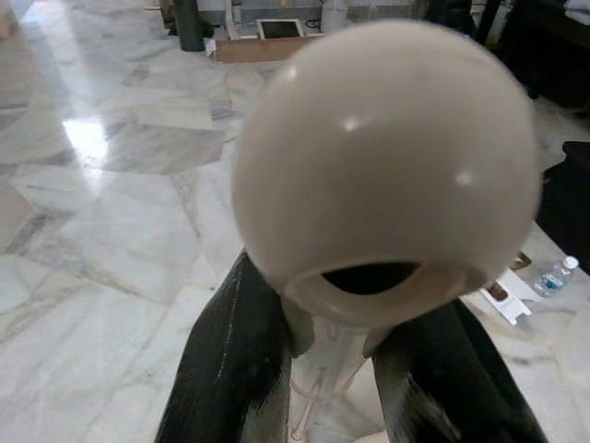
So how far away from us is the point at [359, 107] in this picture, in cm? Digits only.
5.8
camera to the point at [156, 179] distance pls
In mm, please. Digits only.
1187
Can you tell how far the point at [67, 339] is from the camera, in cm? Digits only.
80.7
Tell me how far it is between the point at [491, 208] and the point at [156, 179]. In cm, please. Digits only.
123.2
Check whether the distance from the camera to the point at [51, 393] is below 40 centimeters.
nope
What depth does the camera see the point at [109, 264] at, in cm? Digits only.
94.4
